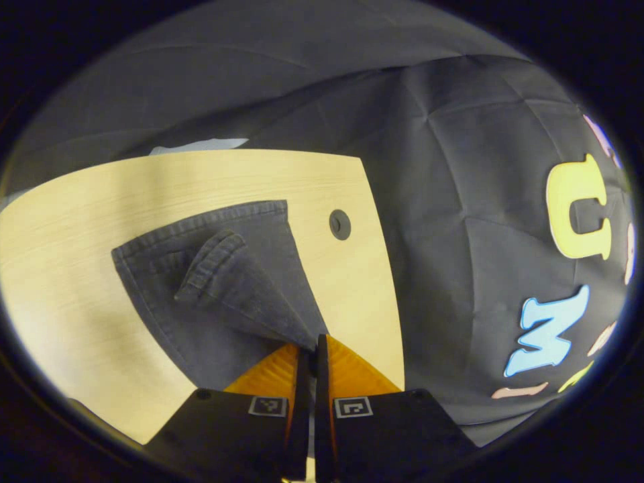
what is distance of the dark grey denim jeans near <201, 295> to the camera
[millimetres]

187

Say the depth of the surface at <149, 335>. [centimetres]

14.6

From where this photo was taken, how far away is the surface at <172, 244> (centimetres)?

18.2

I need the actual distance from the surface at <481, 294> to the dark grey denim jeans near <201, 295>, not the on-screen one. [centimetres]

72.3

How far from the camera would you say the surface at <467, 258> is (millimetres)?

553

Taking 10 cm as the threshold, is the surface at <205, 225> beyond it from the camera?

yep

